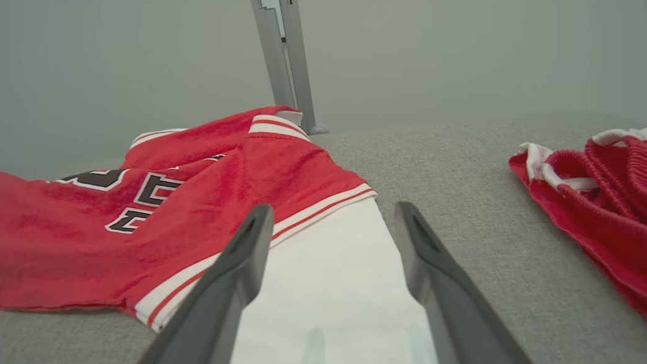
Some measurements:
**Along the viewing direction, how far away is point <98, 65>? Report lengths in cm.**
57.1

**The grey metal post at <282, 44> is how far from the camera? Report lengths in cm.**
56.0

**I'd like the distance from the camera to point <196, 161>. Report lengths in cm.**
27.9

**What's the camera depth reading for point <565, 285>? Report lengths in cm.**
15.8

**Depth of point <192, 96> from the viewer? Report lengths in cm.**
60.7

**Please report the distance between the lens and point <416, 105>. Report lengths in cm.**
61.8

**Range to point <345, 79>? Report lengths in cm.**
59.2

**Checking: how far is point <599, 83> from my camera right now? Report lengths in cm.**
57.8

